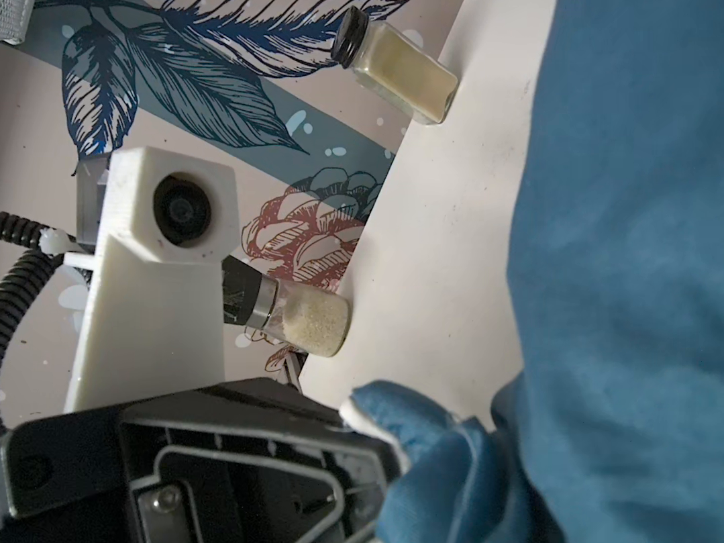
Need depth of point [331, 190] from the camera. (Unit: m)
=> 0.560 metres
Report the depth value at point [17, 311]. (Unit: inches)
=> 6.2 inches
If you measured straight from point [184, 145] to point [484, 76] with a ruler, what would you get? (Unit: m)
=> 0.315 metres
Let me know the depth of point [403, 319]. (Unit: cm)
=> 36.5 centimetres
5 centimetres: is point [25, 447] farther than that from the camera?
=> yes
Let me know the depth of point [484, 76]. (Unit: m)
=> 0.381 metres
